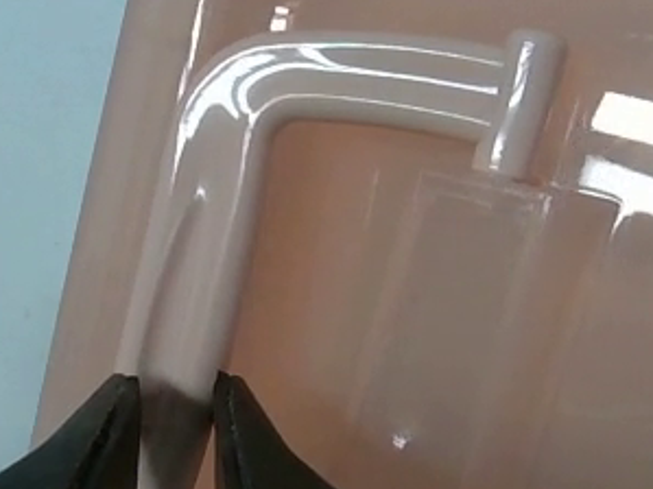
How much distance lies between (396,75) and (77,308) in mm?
402

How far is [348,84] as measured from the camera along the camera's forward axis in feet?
0.446

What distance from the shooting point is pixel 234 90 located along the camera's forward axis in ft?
0.456

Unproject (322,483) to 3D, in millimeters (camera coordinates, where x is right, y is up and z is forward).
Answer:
(-1, -27, 95)

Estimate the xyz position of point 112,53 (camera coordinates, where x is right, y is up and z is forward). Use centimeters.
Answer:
(-12.5, 11.1, 49.4)

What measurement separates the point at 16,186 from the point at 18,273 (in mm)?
57

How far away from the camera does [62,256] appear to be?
508mm

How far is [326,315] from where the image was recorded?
0.163m

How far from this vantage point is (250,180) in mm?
139

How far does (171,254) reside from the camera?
141 mm

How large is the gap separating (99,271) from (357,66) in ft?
1.248

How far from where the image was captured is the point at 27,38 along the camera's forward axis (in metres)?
0.543

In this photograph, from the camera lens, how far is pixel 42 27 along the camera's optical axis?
0.534 meters

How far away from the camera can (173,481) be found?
14.3cm

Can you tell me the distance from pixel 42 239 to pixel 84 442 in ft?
1.452

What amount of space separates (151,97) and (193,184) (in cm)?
35.1

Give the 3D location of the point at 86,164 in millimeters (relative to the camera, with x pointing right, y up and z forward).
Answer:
(-143, 48, 500)
